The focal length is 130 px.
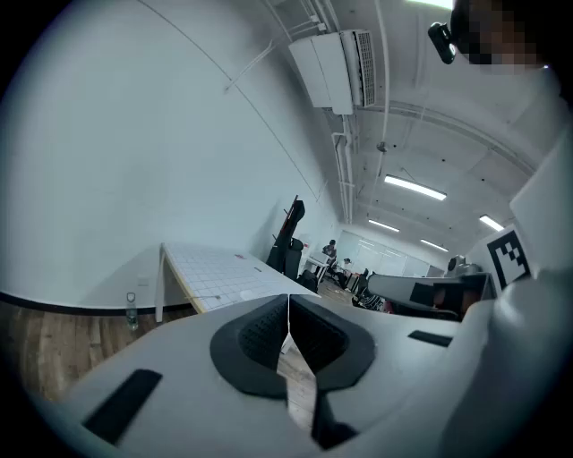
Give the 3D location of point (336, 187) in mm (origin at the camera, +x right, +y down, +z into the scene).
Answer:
(1485, -1261, 3972)

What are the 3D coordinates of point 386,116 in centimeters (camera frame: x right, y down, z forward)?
(134.4, -153.1, 128.8)

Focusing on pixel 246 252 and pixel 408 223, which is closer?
pixel 246 252

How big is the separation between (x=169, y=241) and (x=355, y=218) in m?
5.820

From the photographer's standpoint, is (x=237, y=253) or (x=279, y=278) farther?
(x=237, y=253)

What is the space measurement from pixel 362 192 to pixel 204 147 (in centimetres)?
526.7

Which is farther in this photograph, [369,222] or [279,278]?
[369,222]

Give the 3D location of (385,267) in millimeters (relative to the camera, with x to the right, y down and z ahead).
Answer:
(3783, 1535, 4498)

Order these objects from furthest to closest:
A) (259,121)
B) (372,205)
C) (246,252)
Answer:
(372,205) → (246,252) → (259,121)

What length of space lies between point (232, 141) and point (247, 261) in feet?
3.713

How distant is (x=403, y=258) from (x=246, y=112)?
6296 mm

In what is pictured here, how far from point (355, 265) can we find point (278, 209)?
448.2cm

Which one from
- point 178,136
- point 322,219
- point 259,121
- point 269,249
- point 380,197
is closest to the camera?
point 178,136

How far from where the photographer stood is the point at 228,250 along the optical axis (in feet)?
4.455

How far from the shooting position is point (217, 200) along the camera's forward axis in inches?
43.23

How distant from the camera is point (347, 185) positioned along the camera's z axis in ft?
9.768

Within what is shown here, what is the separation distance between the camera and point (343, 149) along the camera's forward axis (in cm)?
200.0

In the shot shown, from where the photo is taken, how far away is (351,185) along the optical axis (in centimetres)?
285.7

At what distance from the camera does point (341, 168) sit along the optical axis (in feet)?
7.967

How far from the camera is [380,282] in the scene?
0.131 metres

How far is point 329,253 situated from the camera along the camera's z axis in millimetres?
4046

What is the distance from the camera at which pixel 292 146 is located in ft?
5.520

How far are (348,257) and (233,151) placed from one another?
5308 mm
